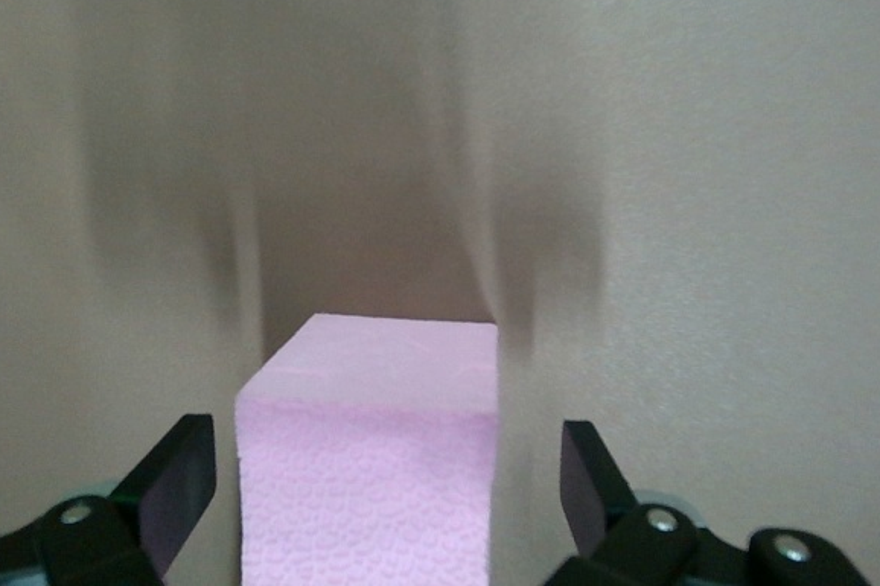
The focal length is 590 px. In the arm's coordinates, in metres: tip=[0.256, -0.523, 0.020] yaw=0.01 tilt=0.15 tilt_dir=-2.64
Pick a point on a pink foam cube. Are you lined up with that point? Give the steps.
Pink foam cube: pixel (367, 449)
Going straight down, the gripper lands at: (389, 450)
Offset right in the picture ~ 0.003 m
Offset up in the picture ~ 0.022 m
Picture right, in the arm's axes = (cos(yaw), sin(yaw)) = (cos(0.01), sin(0.01)) = (1.000, 0.010)
Picture up, in the arm's axes = (-sin(yaw), cos(yaw)) = (-0.010, 1.000)
Move = offset right * picture right + offset up * picture up = 0.003 * (1.000, 0.010) + 0.022 * (-0.010, 1.000) = (0.003, 0.022) m
New position = tip + move = (0.256, -0.523) + (0.003, 0.022) = (0.259, -0.501) m
Length of the move = sqrt(0.003**2 + 0.022**2) = 0.022 m
Lined up (within 0.02 m)? 0.022 >= 0.02, so no
